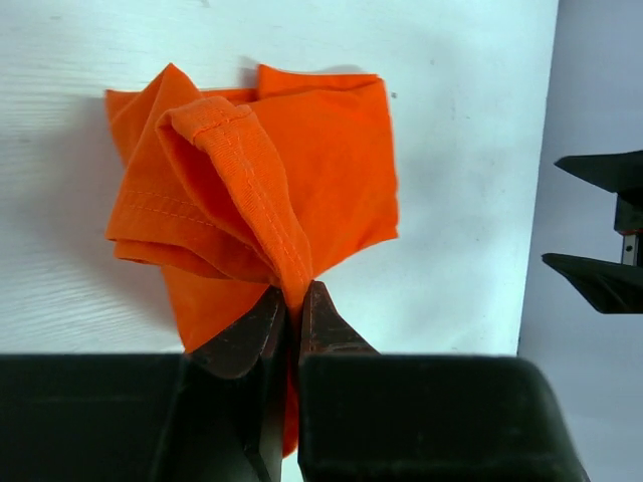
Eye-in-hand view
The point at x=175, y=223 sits 144 mm from the camera.
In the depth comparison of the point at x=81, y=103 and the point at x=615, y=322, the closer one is the point at x=81, y=103.
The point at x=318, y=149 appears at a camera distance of 309 mm.
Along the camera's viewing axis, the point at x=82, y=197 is 234 mm out.
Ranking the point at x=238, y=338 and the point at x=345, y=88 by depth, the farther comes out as the point at x=345, y=88.
